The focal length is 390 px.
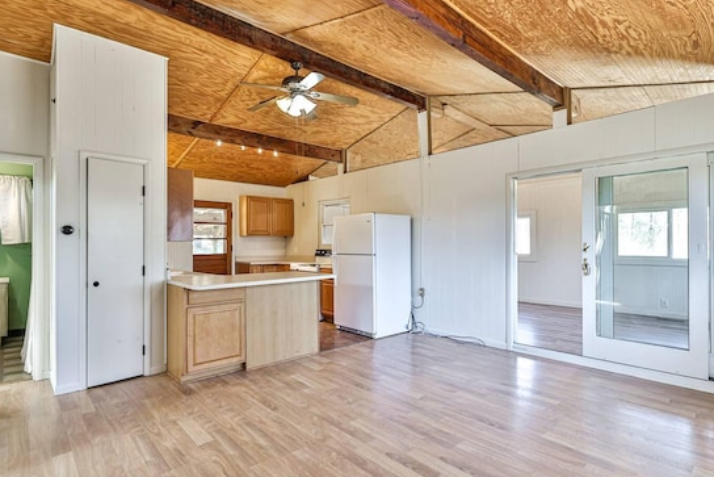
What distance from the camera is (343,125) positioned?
6.29 meters

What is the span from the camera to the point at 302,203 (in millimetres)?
7851

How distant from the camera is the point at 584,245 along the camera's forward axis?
416 cm

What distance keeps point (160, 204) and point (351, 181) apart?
3503 millimetres

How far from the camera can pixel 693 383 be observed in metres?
3.38

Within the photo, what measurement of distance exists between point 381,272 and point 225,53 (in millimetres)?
3123

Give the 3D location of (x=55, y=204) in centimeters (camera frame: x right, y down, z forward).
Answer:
(-253, -29, 321)

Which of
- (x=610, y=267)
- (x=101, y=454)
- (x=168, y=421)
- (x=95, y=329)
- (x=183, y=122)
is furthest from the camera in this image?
(x=183, y=122)

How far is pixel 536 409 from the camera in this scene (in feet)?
9.68

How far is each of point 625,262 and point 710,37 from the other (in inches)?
78.4

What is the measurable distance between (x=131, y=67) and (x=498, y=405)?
4.32 metres

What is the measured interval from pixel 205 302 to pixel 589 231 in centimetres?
388

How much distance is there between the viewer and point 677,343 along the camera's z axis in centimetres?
352

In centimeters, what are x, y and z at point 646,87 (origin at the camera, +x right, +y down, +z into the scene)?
(276, -144, 386)

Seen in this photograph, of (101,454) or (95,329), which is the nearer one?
(101,454)

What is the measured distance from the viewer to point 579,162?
4052 millimetres

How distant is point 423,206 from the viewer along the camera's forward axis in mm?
5511

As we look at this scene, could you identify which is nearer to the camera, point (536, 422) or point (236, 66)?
point (536, 422)

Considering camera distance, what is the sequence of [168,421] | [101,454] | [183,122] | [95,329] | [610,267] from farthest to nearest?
[183,122]
[610,267]
[95,329]
[168,421]
[101,454]

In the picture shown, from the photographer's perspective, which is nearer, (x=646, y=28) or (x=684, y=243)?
(x=646, y=28)

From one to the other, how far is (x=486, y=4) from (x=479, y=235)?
2.62 metres

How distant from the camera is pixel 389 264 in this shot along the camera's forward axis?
5.26 m

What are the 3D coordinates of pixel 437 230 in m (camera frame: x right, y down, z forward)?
(1.08, -0.10, 5.33)
